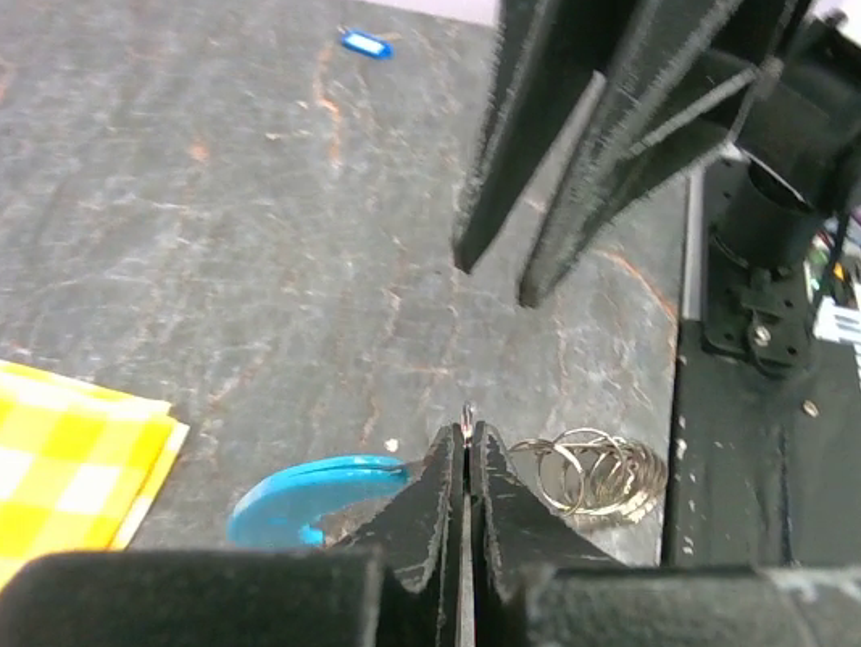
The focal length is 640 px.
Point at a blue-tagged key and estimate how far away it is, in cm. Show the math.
Location: (358, 41)
Edge pixels: (342, 35), (392, 54)
Apparent size = √((392 - 342)² + (54 - 35)²) = 53 px
Actual size ≈ 5.1 cm
Distance from the camera = focal length · actual size / apparent size = 640 · 5.1 / 53 = 61.6 cm
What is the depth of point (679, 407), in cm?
37.4
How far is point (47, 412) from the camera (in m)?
0.332
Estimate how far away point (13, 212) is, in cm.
42.2
